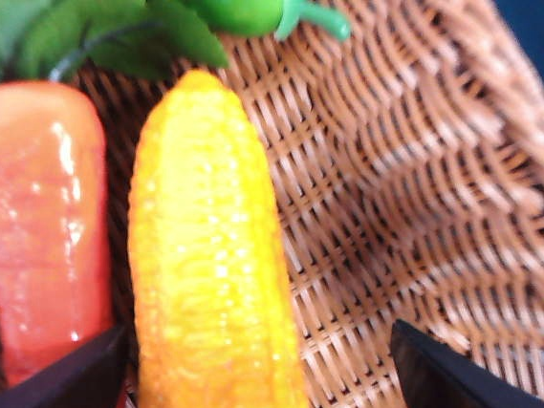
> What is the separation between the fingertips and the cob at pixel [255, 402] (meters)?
0.020 m.
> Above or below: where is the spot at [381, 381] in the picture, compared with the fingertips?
Below.
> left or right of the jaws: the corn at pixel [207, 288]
Left.
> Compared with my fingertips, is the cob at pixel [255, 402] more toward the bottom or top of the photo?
Bottom.
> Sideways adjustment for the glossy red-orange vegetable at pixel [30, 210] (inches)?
Left by 2.4 in.
